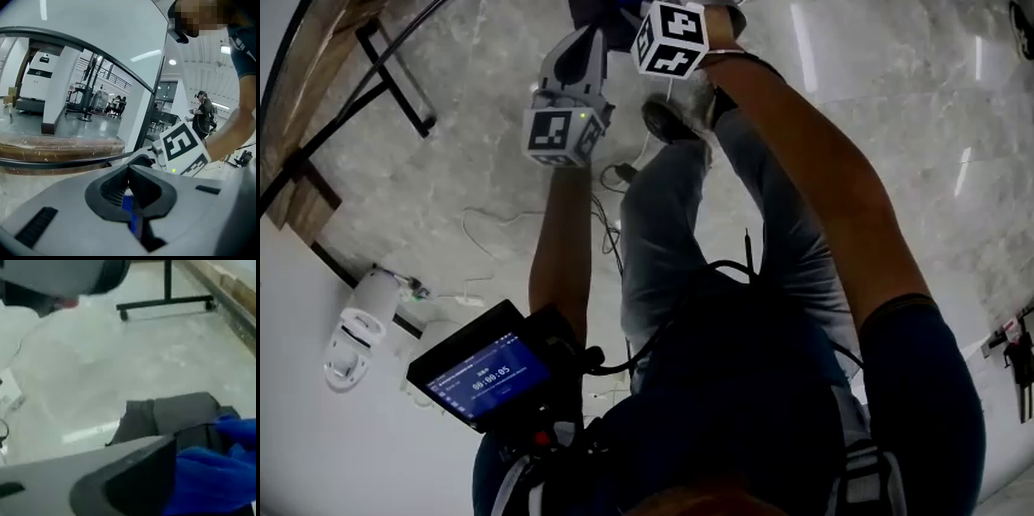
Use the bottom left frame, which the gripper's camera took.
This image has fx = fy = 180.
From the viewpoint of this photo, the spot at 168,301 is 95.7 centimetres away.
From the viewpoint of this photo, the spot at 113,381 is 78.9 centimetres away.
From the viewpoint of this photo, the spot at 153,285 is 132.5 centimetres away.
From the viewpoint of this photo, the spot at 254,280 is 61.2 centimetres away.
From the viewpoint of this photo, the spot at 249,383 is 63.1 centimetres away.
From the viewpoint of this photo, the spot at 123,345 is 91.8 centimetres away.
The distance between the lens and the spot at 111,378 is 80.2 centimetres.
